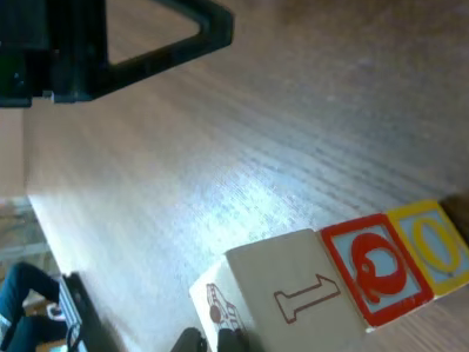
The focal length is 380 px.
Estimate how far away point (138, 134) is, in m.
0.33
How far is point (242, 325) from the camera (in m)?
0.10
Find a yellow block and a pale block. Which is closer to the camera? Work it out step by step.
Yellow block: at (427, 231), depth: about 12.7 cm
Pale block: at (270, 292), depth: about 9.8 cm
Depths: 9.8 < 12.7
Closer: pale block
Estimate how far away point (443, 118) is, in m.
0.13
